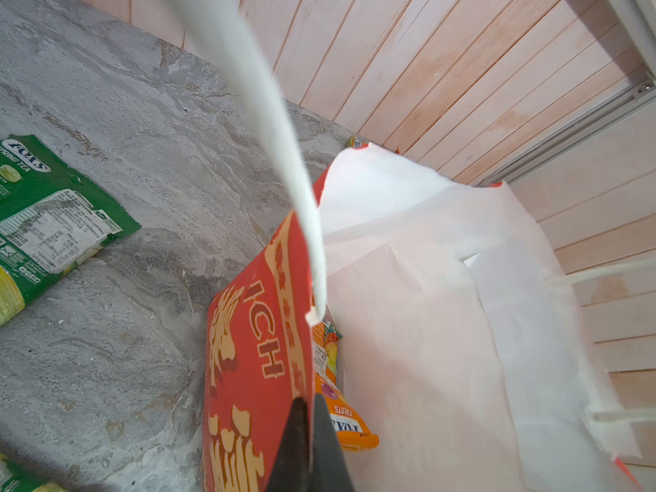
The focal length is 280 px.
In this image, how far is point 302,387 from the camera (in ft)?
0.28

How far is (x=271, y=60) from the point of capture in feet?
1.54

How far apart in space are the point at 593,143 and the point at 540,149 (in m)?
0.09

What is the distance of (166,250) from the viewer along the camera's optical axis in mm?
304

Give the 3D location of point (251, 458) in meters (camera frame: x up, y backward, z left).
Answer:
(-0.086, -0.115, 0.033)

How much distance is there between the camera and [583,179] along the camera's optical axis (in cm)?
64.5

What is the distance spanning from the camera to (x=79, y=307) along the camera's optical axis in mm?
242

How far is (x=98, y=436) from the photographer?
8.49 inches

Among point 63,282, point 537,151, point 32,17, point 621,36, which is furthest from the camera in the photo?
point 537,151

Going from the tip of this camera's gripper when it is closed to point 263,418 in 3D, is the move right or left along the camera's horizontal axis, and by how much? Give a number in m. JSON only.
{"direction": "left", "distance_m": 0.019}

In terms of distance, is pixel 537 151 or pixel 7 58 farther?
pixel 537 151

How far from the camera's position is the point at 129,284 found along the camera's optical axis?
27.2 centimetres

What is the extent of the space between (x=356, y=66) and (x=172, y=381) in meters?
0.52

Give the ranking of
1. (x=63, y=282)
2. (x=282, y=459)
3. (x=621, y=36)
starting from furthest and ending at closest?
(x=621, y=36), (x=63, y=282), (x=282, y=459)

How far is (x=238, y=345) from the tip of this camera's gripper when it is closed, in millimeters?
62

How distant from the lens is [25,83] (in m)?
0.29

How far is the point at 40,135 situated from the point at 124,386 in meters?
0.27

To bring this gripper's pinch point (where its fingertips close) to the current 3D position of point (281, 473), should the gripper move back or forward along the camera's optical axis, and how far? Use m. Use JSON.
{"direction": "back", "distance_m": 0.031}

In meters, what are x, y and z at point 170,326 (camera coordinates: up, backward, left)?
(-0.079, -0.277, 0.167)

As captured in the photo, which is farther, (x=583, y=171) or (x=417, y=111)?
(x=583, y=171)

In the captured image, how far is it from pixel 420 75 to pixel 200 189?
1.442ft

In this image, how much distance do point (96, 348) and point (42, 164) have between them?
181 millimetres

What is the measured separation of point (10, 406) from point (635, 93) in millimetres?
999

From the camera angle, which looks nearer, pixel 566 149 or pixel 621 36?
pixel 621 36

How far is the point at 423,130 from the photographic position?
63.5cm

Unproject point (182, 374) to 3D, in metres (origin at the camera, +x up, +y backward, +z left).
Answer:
(-0.122, -0.266, 0.148)

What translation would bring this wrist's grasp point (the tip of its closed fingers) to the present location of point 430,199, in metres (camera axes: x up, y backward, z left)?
(0.080, -0.086, -0.071)
